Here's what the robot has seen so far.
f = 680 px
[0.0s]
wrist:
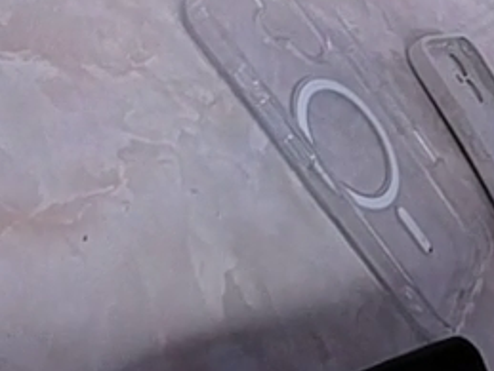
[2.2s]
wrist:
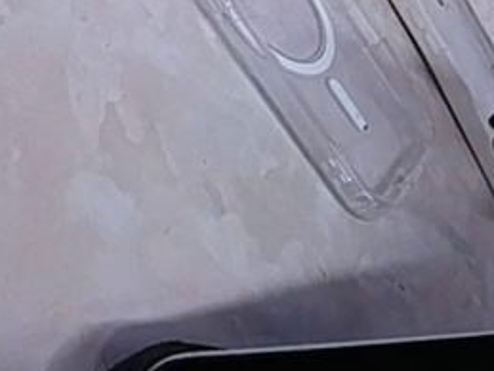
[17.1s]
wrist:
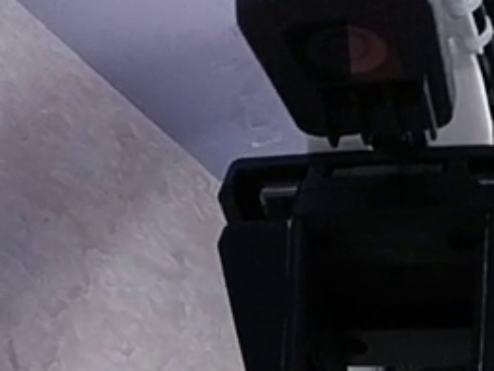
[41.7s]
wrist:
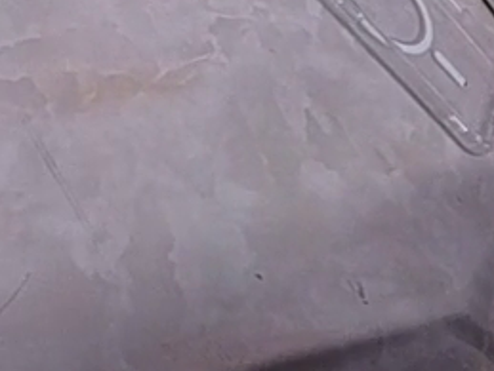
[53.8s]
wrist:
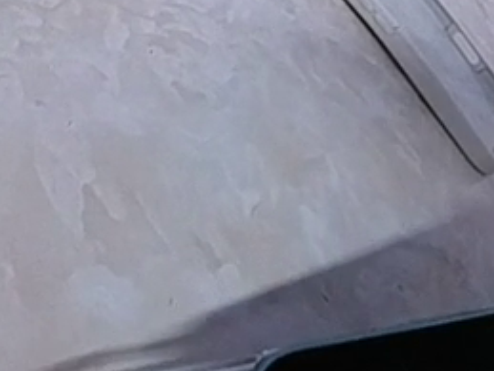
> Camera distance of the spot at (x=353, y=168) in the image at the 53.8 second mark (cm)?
23.1 centimetres.
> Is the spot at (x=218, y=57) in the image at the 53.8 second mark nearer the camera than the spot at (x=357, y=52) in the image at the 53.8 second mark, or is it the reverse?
The spot at (x=218, y=57) in the image at the 53.8 second mark.
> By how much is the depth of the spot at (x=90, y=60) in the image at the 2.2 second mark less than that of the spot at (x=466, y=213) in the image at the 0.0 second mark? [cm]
12.6 centimetres.
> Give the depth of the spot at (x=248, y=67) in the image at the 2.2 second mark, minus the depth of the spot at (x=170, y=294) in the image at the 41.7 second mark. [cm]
3.2 centimetres.
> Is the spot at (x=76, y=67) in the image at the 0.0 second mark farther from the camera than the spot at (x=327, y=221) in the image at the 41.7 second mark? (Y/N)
N.
